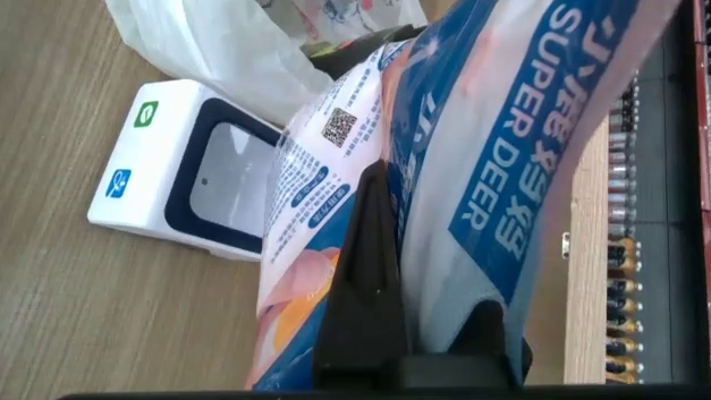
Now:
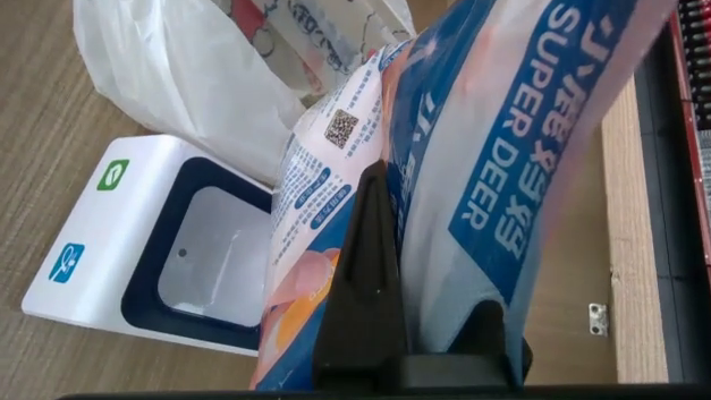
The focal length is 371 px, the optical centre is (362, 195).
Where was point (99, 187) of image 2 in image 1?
[135, 124]
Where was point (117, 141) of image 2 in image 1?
[145, 86]
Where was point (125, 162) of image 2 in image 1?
[155, 103]
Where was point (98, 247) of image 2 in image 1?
[140, 172]
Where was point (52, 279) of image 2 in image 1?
[109, 196]
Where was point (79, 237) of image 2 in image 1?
[125, 164]
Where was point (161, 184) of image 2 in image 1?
[187, 120]
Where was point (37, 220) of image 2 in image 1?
[89, 152]
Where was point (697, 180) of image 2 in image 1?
[702, 128]
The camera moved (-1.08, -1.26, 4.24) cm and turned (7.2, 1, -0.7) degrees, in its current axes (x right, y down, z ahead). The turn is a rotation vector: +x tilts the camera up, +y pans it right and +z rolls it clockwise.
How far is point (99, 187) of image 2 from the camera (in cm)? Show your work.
Match in image 1: (135, 124)
Lens distortion: small
With the camera's turn undone = (135, 124) rotated by (-7.2, -1, 0.7) degrees = (130, 168)
Parallax in x = 130 - 99 = 31 px
Pixels from centre = 130 - 362 = -232 px
Depth = (focal length * move right - pixels from centre * move ahead) / parallax = (371 * (-1.08) - (-232) * 4.24) / 31 = (-400.68 - (-983.68)) / 31 = 583 / 31 = 18.8 cm
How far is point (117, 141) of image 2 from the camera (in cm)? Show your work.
Match in image 1: (145, 86)
Lens distortion: small
With the camera's turn undone = (145, 86) rotated by (-7.2, -1, 0.7) degrees = (144, 132)
Parallax in x = 144 - 117 = 27 px
Pixels from centre = 144 - 362 = -218 px
Depth = (focal length * move right - pixels from centre * move ahead) / parallax = (371 * (-1.08) - (-218) * 4.24) / 27 = (-400.68 - (-924.32)) / 27 = 523.64 / 27 = 19.4 cm
